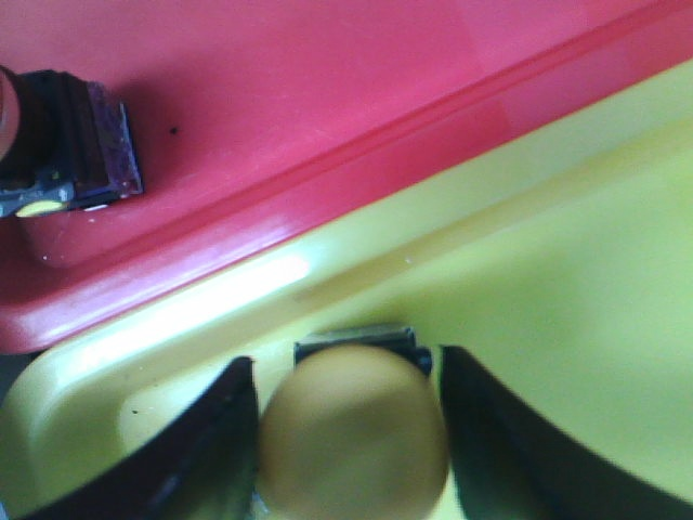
[INFO] fingertip-to-red tray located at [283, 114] lateral offset: 0.9 inches left
[INFO] forward fingertip travel left to the red tray: 3.9 inches
[INFO] tool-frame up/down offset to the red tray: 1.9 inches up
